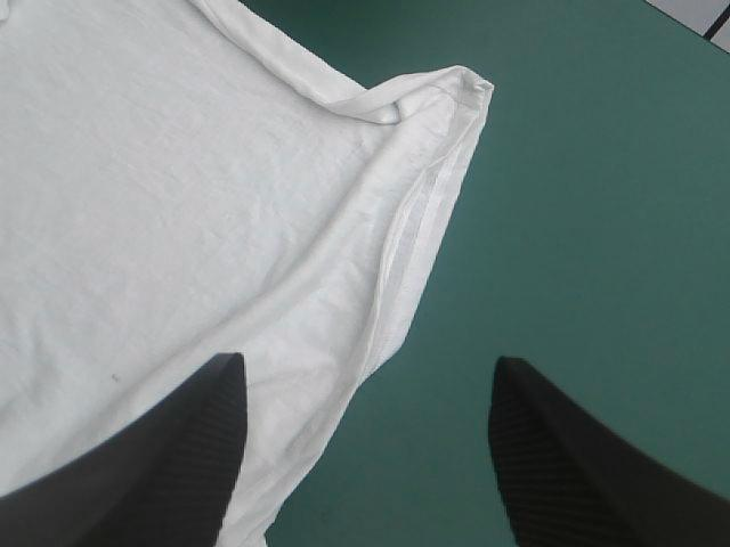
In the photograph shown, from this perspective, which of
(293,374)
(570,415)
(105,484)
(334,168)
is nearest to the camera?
(105,484)

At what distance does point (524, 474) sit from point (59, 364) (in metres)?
0.312

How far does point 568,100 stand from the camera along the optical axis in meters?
0.470

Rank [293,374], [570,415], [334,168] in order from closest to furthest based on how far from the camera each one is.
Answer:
1. [570,415]
2. [293,374]
3. [334,168]

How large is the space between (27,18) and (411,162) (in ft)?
0.963

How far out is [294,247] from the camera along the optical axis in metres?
0.383

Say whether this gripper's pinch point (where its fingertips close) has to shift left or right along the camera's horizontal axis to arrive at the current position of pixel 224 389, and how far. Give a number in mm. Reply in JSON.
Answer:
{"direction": "left", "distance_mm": 27}

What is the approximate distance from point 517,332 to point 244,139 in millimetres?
237

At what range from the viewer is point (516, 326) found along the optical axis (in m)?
0.398

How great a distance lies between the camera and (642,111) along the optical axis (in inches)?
18.79

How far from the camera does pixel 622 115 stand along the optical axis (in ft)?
1.550

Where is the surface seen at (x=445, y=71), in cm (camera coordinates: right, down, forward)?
(6.4, -13.9, 44.8)

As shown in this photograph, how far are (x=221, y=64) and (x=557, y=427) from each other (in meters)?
0.396

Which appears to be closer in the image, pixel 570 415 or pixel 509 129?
pixel 570 415

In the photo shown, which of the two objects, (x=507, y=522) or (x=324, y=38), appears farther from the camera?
(x=324, y=38)

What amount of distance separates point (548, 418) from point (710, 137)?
1.575 ft

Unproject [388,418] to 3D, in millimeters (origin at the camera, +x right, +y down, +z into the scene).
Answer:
(15, 111, 362)

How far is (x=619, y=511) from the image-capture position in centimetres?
6.7

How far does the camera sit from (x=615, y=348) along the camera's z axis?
404 millimetres

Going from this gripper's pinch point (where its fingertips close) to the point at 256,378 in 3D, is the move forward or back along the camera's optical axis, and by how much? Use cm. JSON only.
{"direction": "forward", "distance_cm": 20.9}

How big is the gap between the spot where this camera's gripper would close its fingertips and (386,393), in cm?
25.3

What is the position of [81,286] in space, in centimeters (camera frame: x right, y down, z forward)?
(-17.3, 2.4, 34.7)

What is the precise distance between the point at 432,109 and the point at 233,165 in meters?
0.162

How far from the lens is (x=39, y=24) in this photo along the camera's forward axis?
405 millimetres

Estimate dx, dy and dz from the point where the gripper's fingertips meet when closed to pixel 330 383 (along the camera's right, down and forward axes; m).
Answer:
(-0.022, 0.051, 0.219)

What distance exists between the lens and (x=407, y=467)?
35.5 centimetres
